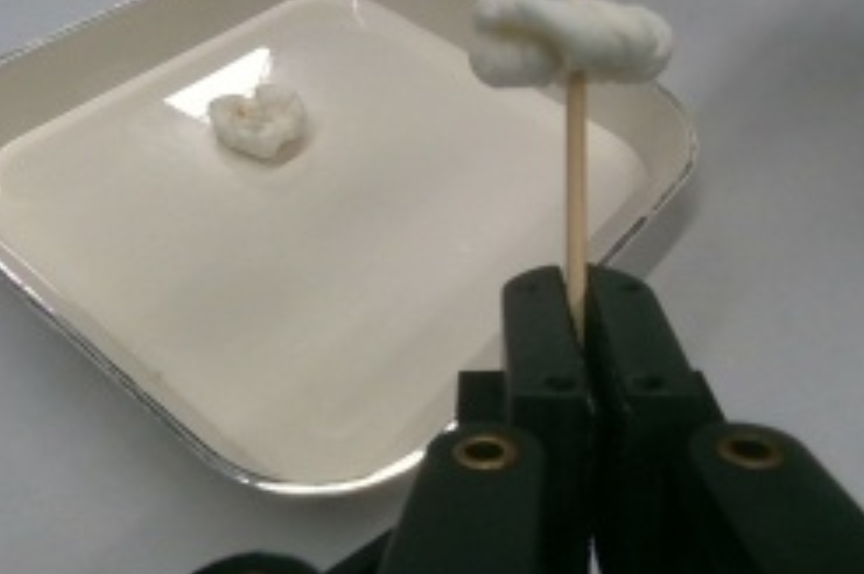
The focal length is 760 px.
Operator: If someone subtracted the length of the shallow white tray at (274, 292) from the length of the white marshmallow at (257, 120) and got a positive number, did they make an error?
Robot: yes
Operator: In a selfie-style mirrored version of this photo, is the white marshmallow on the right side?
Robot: yes
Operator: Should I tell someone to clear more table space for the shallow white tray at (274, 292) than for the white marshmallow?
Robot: yes
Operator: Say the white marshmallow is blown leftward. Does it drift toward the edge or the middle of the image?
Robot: the edge
